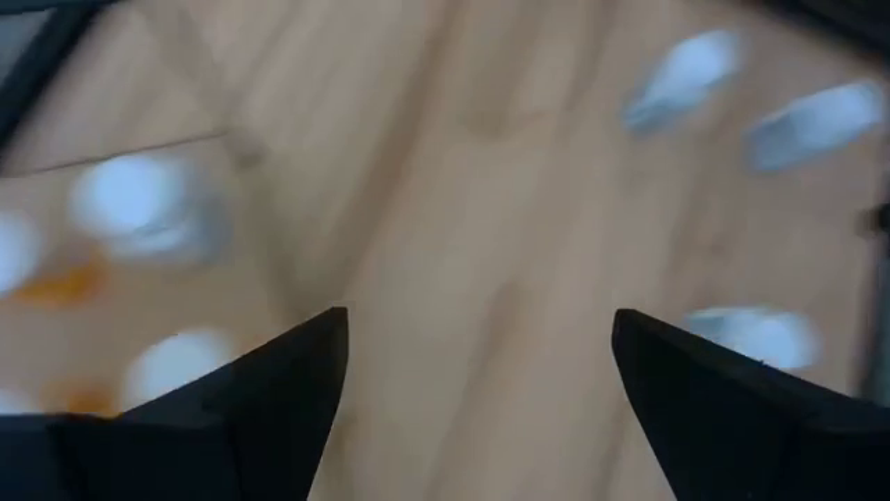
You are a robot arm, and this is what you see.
forward fingertip travel left to the white cap at (128,194): 11.6 cm
claw alignment to the white cap at (128,194): 16.5 cm to the left, then 0.9 cm up
